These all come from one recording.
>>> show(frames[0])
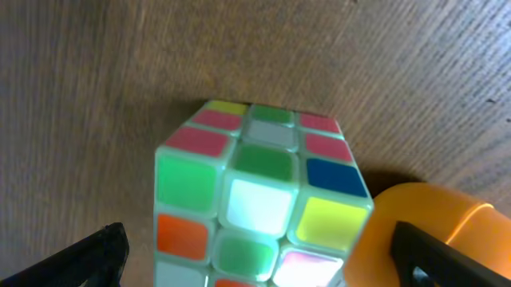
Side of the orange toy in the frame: right.
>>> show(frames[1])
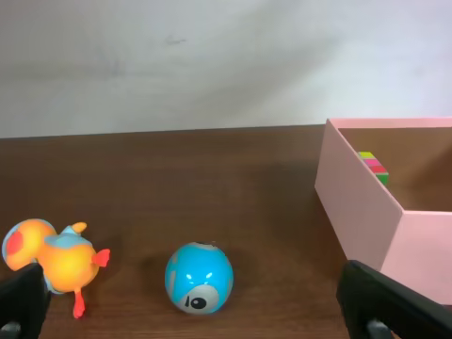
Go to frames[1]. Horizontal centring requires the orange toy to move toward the right.
